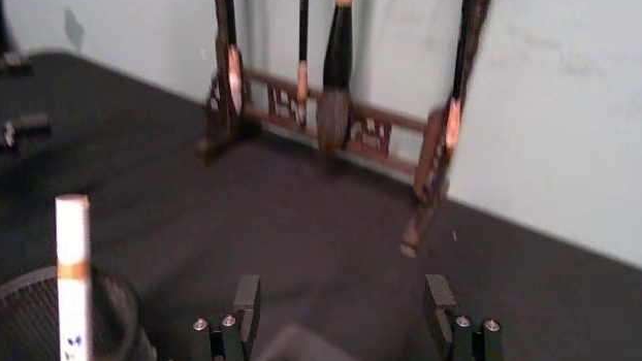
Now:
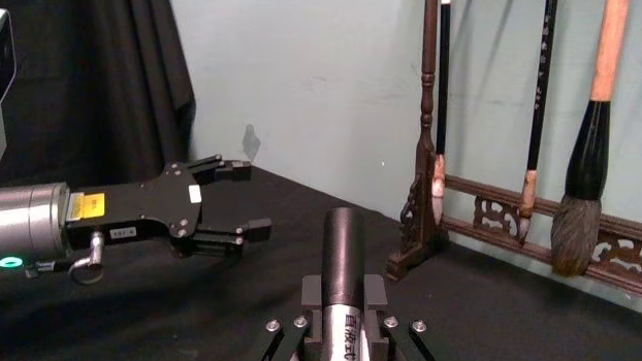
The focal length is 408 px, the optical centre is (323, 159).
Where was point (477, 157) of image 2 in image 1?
[279, 49]
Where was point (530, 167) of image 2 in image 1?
[301, 59]
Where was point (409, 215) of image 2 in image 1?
[213, 104]
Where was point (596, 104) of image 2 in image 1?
[339, 5]
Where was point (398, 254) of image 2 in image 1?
[206, 140]
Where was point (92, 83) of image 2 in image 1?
out of view
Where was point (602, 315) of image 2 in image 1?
[365, 180]
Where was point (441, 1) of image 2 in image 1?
out of view
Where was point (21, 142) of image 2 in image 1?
out of view
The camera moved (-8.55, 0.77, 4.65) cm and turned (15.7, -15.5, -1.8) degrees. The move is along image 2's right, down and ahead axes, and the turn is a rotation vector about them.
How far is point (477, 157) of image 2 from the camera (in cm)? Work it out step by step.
Same point in image 1: (279, 49)
Lens distortion: small
Without the rotation = (279, 49) rotated by (-15.7, 15.5, 1.8) degrees = (392, 164)
Parallax in x = 392 - 477 = -85 px
Pixels from centre = 392 - 323 = 69 px
Depth = (focal length * move right - pixels from centre * move ahead) / parallax = (408 * (-8.55) - 69 * 4.65) / (-85) = (-3488.4 - 320.85) / (-85) = -3809.25 / (-85) = 44.8 cm
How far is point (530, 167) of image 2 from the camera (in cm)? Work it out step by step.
Same point in image 1: (301, 59)
Lens distortion: small
Without the rotation = (301, 59) rotated by (-15.7, 15.5, 1.8) degrees = (414, 174)
Parallax in x = 414 - 530 = -116 px
Pixels from centre = 414 - 323 = 91 px
Depth = (focal length * move right - pixels from centre * move ahead) / parallax = (408 * (-8.55) - 91 * 4.65) / (-116) = (-3488.4 - 423.15) / (-116) = -3911.55 / (-116) = 33.7 cm
